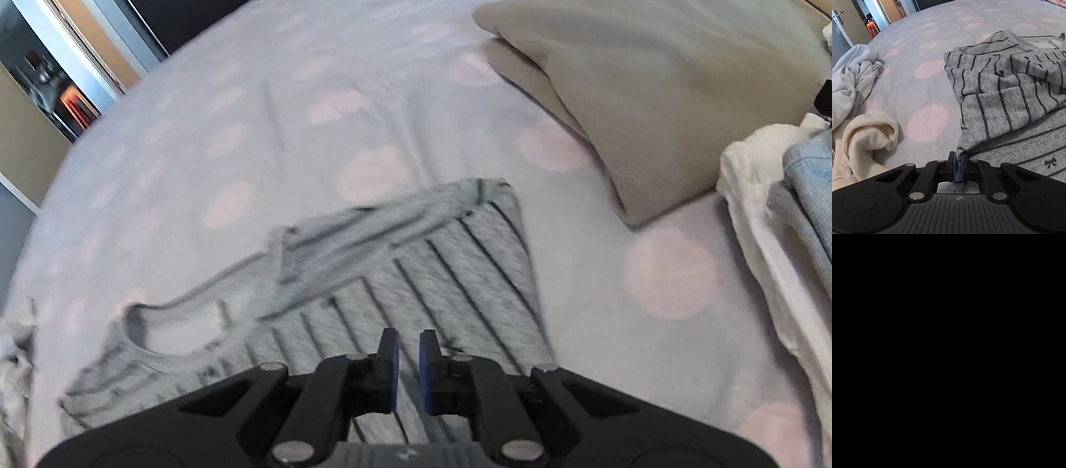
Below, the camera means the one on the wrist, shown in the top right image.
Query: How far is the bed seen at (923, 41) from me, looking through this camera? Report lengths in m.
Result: 0.439 meters
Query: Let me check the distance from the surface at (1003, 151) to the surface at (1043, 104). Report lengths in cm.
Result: 8.5 centimeters
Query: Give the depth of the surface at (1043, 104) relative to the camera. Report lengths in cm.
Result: 15.7 centimeters
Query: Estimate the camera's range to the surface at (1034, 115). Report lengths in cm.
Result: 15.2 centimeters
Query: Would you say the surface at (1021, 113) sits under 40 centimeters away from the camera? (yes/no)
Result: yes
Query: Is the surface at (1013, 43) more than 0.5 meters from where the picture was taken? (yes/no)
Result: no
